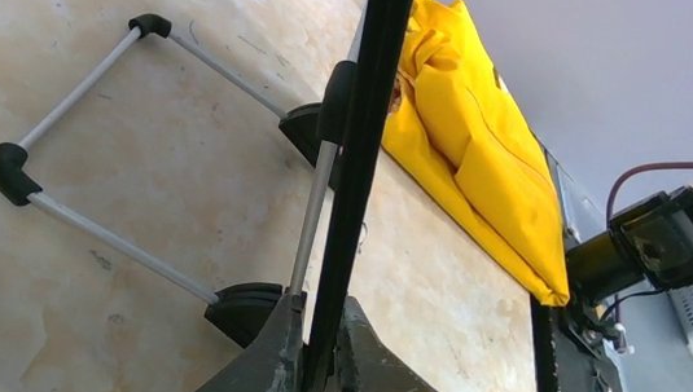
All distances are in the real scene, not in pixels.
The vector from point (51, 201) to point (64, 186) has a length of 1.4 cm.
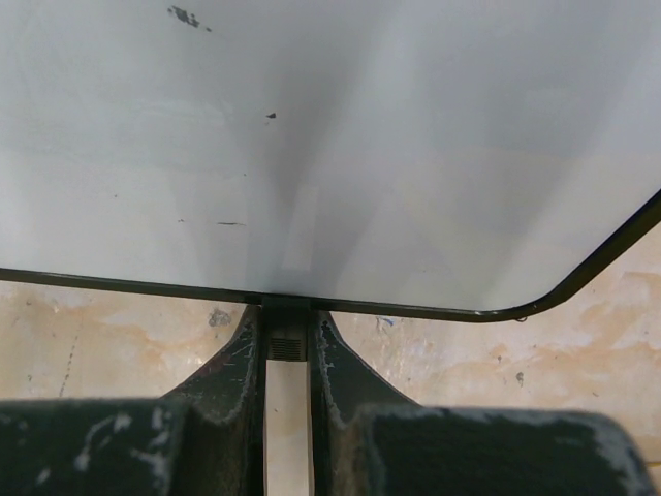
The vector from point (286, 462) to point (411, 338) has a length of 6.2 cm.
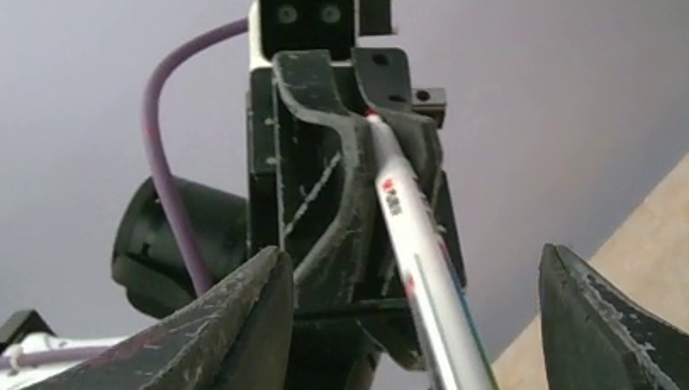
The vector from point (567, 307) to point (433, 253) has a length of 2.8 cm.
